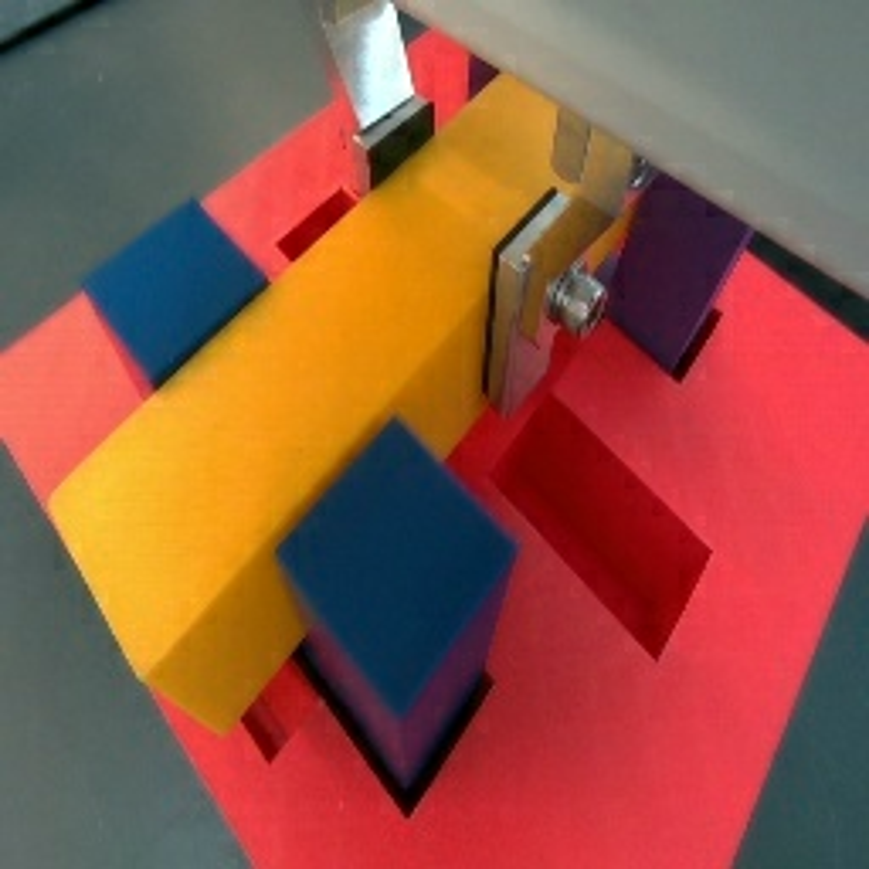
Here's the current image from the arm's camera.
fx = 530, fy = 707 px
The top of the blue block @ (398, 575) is 11.5 cm above the table.
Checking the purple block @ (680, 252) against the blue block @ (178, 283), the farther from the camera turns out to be the purple block.
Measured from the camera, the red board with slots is 16.7 cm away.
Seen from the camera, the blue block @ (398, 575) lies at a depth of 9.0 cm.
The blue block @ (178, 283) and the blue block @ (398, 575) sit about 6.9 cm from each other.
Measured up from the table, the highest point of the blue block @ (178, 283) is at 11.1 cm.
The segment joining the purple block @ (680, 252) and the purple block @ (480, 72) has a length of 8.1 cm.
